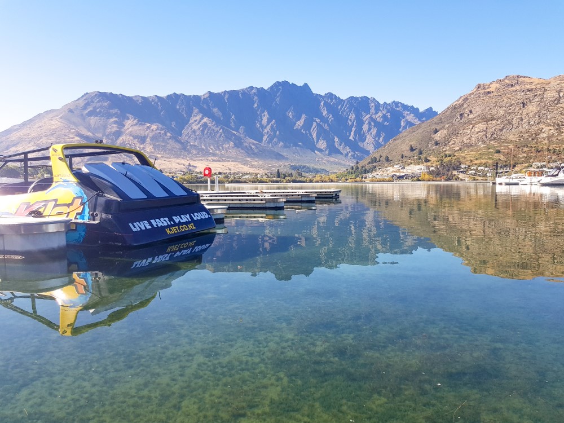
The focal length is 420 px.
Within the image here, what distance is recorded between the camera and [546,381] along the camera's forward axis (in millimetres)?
5609

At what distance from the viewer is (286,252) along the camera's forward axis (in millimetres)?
15086

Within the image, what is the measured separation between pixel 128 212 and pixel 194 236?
14.5 ft

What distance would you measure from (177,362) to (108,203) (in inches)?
394

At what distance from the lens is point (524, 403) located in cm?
508

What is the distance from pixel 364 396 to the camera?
524 centimetres

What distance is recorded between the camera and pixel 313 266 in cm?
1277

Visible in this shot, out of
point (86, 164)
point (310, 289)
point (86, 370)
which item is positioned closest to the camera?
point (86, 370)

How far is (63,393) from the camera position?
5.40 meters

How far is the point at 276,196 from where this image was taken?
45.0 m

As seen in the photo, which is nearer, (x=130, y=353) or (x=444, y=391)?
(x=444, y=391)

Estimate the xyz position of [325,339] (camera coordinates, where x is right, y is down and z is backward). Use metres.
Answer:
(0.74, 2.17, -7.05)

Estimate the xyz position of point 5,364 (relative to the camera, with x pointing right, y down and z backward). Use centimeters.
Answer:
(-413, 228, -623)

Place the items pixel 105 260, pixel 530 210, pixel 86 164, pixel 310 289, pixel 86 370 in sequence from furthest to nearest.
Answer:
pixel 530 210 > pixel 86 164 > pixel 105 260 > pixel 310 289 > pixel 86 370

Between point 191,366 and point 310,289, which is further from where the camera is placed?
point 310,289

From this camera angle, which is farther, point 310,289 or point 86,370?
point 310,289

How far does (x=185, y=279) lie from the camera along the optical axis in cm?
1120

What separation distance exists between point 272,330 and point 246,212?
26.7 m

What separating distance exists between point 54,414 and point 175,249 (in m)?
10.8

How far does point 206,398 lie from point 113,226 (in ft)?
34.9

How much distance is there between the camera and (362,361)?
20.4ft

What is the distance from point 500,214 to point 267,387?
27.0 meters

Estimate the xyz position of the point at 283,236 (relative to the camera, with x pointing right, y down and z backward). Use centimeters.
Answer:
(7, 114, -1930)
